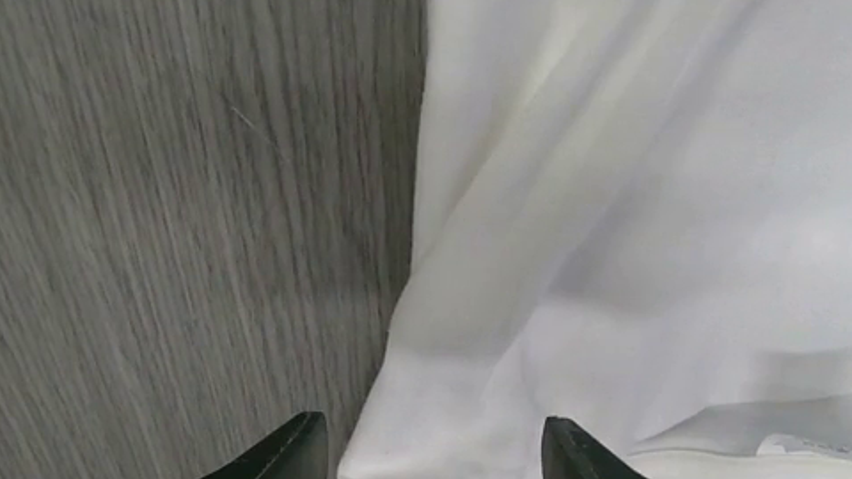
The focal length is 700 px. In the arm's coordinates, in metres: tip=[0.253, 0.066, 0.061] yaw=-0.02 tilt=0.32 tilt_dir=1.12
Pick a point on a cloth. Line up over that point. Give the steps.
Cloth: at (712, 196)
Where the gripper would land: (413, 331)
Error right in the image: about 0.076 m
Error up in the image: about 0.033 m
Image right, in the arm's axes = (cos(yaw), sin(yaw)) = (cos(-0.02), sin(-0.02)) = (1.000, -0.020)
Image up, in the arm's axes = (-sin(yaw), cos(yaw)) = (0.020, 1.000)
Move = error right * image right + error up * image up = 0.076 * (1.000, -0.020) + 0.033 * (0.020, 1.000) = (0.077, 0.031) m
New position = tip + move = (0.253, 0.066) + (0.077, 0.031) = (0.330, 0.097) m
Length of the move = sqrt(0.077^2 + 0.031^2) = 0.083 m
Lined up already (within 0.02 m)? 0.083 >= 0.02, so no
